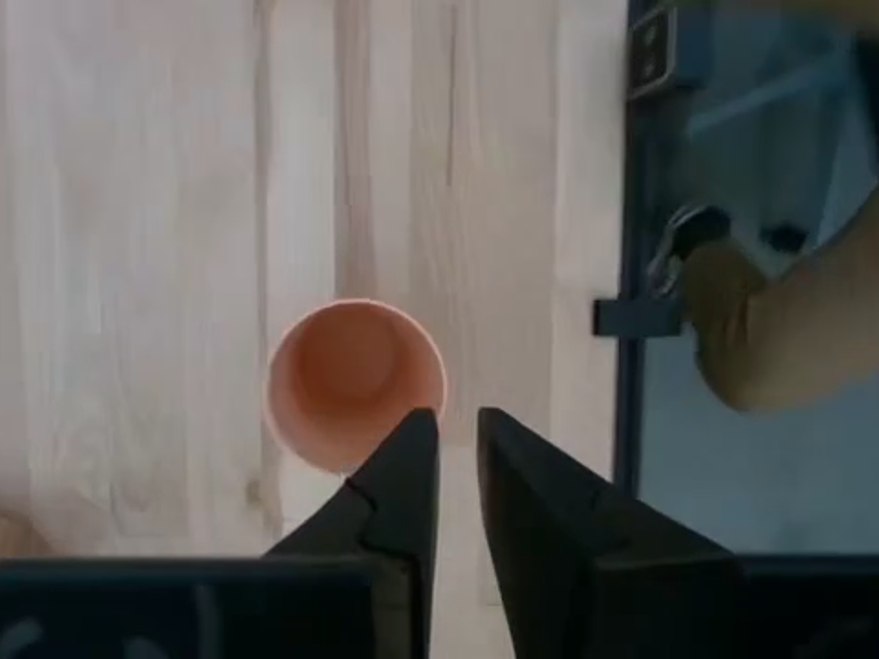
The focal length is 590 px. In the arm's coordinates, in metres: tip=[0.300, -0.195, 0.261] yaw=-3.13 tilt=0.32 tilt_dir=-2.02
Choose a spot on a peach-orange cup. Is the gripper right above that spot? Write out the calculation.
Peach-orange cup: pixel (356, 365)
Going straight down, the gripper lands at: (360, 339)
Gap right in the image ≈ -0.002 m
Gap up in the image ≈ -0.016 m
Image right, in the arm's axes = (cos(yaw), sin(yaw)) = (cos(-3.13), sin(-3.13)) = (-1.000, -0.012)
Image up, in the arm's axes = (-sin(yaw), cos(yaw)) = (0.012, -1.000)
Move = gap right × image right + gap up × image up = -0.002 × (-1.000, -0.012) + (-0.016) × (0.012, -1.000) = (0.002, 0.016) m
New position = tip + move = (0.300, -0.195) + (0.002, 0.016) = (0.302, -0.179) m
Distance to move = √(0.002² + 0.016²) = 0.016 m
Lined up (within 0.02 m)? 0.016 < 0.02, so yes
